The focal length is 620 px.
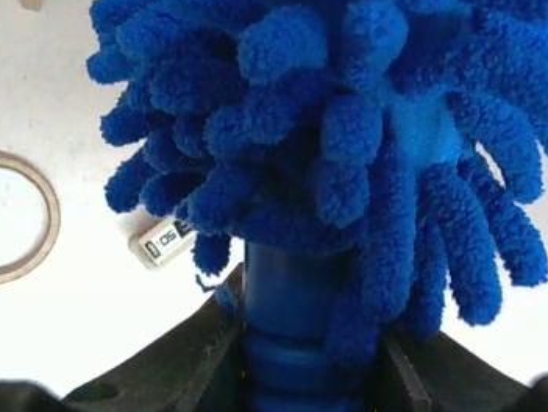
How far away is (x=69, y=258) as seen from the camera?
1.510 feet

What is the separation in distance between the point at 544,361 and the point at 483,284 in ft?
1.838

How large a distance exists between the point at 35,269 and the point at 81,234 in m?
0.040

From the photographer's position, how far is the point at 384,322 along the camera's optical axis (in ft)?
0.339

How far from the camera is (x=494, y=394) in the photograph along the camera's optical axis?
0.072m

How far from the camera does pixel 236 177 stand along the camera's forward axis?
9.6 centimetres

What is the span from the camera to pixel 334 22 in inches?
3.46

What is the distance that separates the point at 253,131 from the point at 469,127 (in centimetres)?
3.4

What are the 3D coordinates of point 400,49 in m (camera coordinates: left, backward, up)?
(-0.018, -0.085, 0.022)

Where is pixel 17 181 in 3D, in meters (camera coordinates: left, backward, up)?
(0.185, -0.456, 0.018)

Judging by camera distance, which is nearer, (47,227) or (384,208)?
(384,208)

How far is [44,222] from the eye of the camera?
18.02 inches

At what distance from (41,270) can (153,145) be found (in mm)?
381

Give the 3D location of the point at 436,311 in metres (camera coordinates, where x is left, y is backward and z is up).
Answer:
(-0.026, -0.098, -0.017)

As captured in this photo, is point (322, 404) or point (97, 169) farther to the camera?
point (97, 169)

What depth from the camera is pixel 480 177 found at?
0.100 metres

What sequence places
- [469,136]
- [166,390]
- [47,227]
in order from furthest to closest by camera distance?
[47,227] → [469,136] → [166,390]

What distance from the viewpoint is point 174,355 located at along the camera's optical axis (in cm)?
9.2

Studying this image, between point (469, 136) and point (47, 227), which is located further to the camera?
point (47, 227)

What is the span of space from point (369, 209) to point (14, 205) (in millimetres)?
414

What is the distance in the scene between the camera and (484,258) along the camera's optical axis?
0.302 feet

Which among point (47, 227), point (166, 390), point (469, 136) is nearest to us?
point (166, 390)

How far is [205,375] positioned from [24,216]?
40.9 cm
